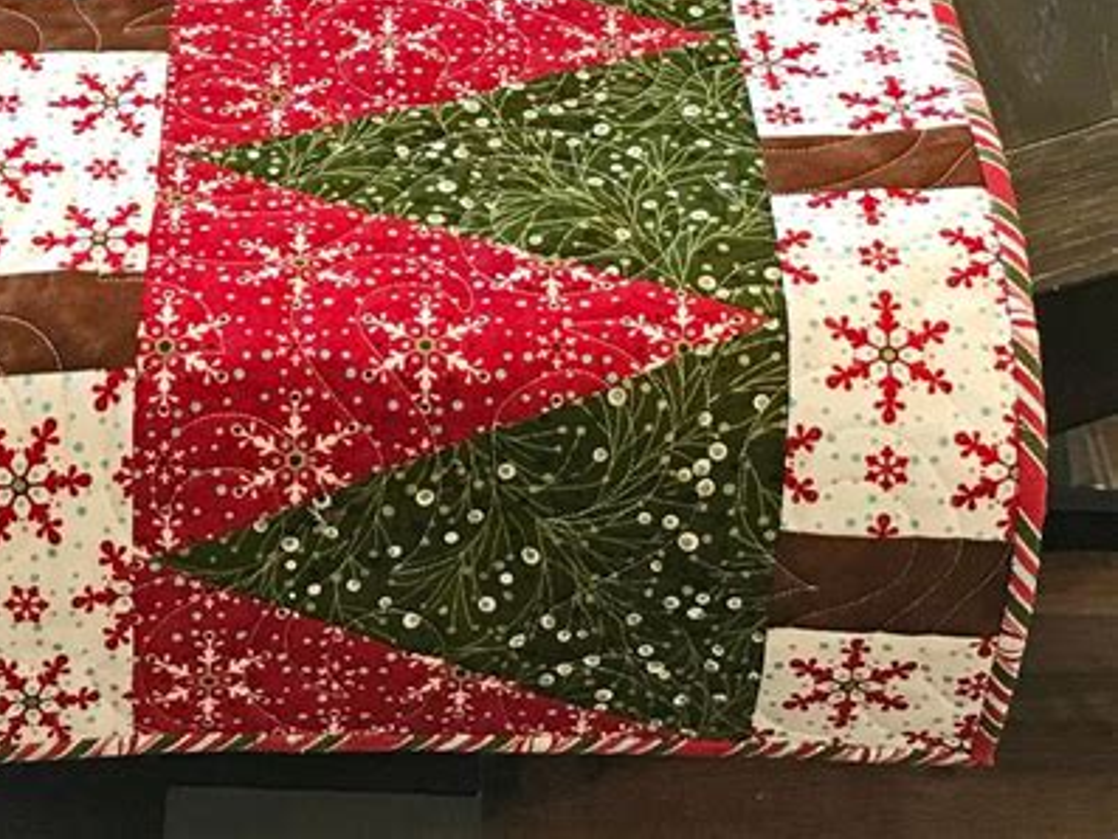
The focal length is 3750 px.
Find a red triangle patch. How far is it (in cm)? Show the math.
Location: (356, 347)
Endpoints: (136, 381), (750, 313)
Apparent size = √((750 − 136)² + (381 − 313)²) = 618 px
True size ≈ 22.4 cm
Depth = focal length × true size / apparent size = 3750 × 22.4 / 618 = 135.9 cm
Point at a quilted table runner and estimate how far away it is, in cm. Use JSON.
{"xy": [451, 94], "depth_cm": 145.0}
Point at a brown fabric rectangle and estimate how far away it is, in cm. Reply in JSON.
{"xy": [21, 325], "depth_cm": 136.0}
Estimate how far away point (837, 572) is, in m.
1.389
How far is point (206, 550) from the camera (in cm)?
138.3
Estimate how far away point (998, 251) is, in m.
1.390
